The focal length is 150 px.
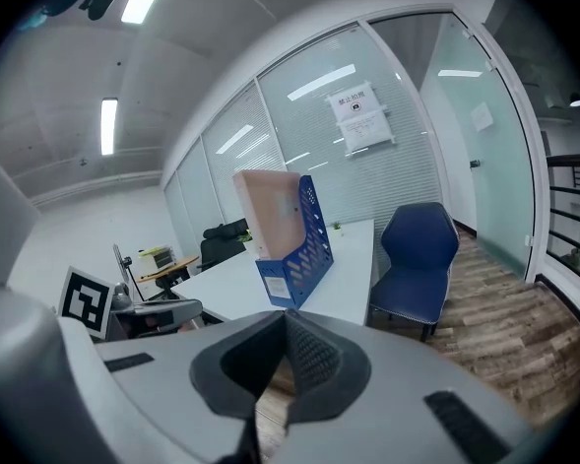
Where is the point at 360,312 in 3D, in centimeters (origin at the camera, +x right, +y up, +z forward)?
(13.1, -14.7, 23.9)

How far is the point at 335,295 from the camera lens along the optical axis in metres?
0.317

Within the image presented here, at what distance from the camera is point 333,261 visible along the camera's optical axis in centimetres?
49.8

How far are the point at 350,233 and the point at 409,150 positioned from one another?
703 millimetres

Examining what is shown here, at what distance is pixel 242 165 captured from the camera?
4.802ft

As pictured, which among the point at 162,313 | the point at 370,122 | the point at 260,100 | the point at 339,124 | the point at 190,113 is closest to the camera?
the point at 162,313

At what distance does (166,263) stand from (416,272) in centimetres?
261.8

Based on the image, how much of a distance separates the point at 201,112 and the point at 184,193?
1.356m

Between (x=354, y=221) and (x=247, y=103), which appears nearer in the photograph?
(x=354, y=221)

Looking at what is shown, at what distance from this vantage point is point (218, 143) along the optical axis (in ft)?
5.108

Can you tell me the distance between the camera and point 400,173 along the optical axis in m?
0.831

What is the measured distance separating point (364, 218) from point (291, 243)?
34.23 inches

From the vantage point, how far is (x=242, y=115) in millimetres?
1286

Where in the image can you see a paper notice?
[358,114]

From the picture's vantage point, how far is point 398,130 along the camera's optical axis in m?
0.752

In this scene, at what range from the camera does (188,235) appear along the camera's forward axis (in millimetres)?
2585

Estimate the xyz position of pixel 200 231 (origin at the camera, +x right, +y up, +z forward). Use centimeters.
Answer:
(-150.3, 2.5, 227.0)

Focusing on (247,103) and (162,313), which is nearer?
(162,313)
